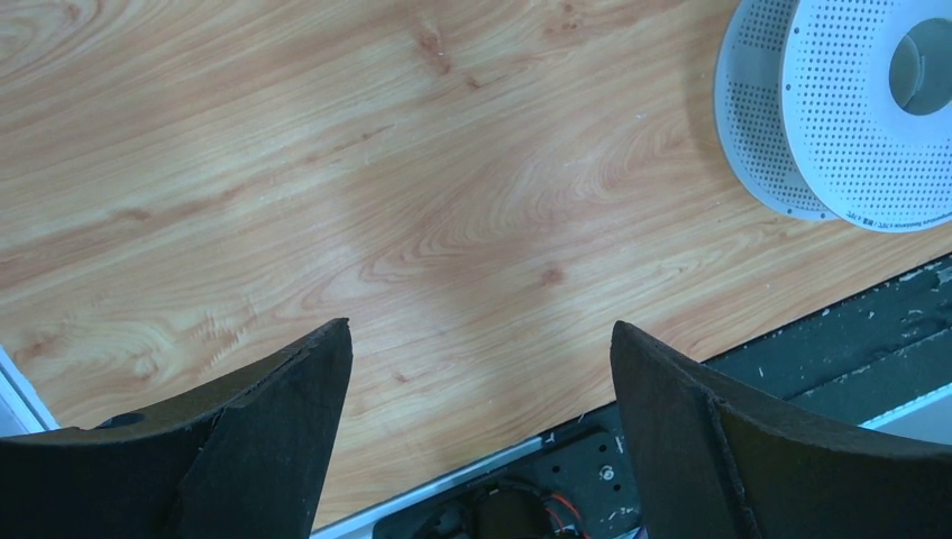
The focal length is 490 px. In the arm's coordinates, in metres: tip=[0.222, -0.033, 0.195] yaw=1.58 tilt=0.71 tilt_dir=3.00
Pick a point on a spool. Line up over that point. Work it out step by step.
Spool: pixel (834, 78)
Where the gripper would land: (444, 246)
Error right in the picture ≈ 0.223 m
Error up in the picture ≈ 0.108 m
Picture right, in the arm's axes = (cos(yaw), sin(yaw)) = (cos(1.58), sin(1.58)) = (-0.009, 1.000)
Picture up, in the arm's axes = (-sin(yaw), cos(yaw)) = (-1.000, -0.009)
Move = error right * picture right + error up * picture up = 0.223 * (-0.009, 1.000) + 0.108 * (-1.000, -0.009) = (-0.110, 0.222) m
Target = tip + move = (0.222, -0.033) + (-0.110, 0.222) = (0.112, 0.189) m
Distance to move = sqrt((-0.110)^2 + 0.222^2) = 0.248 m
Lined up already (within 0.02 m)? 0.248 >= 0.02, so no
